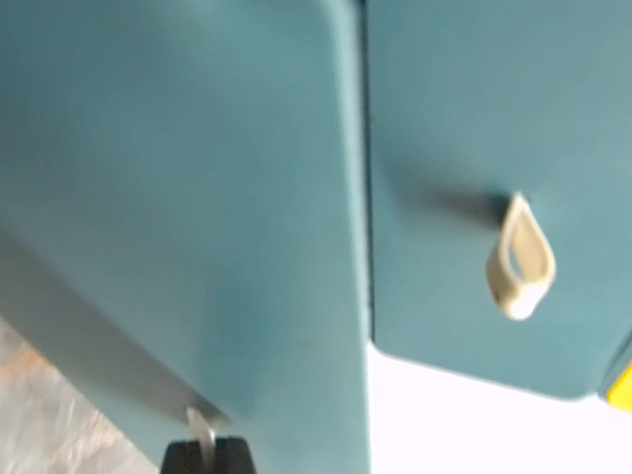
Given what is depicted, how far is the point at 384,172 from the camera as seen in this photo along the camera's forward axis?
12.6 cm

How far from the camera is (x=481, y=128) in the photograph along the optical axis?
0.362 ft

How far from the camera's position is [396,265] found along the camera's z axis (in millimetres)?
154

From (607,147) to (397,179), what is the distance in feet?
0.133

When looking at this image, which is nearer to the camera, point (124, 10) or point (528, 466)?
point (124, 10)

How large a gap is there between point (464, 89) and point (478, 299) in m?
0.071

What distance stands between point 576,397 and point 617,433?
66.0 centimetres

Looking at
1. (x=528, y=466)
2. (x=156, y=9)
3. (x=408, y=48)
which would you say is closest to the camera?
(x=156, y=9)

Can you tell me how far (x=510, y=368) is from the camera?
7.16 inches

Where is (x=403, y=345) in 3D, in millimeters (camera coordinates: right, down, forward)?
(29, 37, 190)

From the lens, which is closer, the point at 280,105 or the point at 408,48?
the point at 280,105

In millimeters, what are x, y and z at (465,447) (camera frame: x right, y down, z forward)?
(194, 274, 745)

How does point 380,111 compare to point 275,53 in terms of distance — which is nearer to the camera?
point 275,53

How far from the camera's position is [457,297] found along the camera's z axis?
0.158m

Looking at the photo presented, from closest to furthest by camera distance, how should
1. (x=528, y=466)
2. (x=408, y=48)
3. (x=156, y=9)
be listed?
1. (x=156, y=9)
2. (x=408, y=48)
3. (x=528, y=466)

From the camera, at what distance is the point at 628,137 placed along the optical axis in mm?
106

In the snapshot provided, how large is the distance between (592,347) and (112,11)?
0.529ft

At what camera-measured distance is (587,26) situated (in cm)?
9.1

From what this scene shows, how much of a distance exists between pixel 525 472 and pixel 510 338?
2.162 ft

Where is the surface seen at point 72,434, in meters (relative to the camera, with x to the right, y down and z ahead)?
(-0.079, 0.061, 0.139)

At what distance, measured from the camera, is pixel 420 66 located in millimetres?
102

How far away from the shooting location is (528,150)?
11.3 centimetres

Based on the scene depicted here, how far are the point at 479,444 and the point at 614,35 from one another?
2.425ft
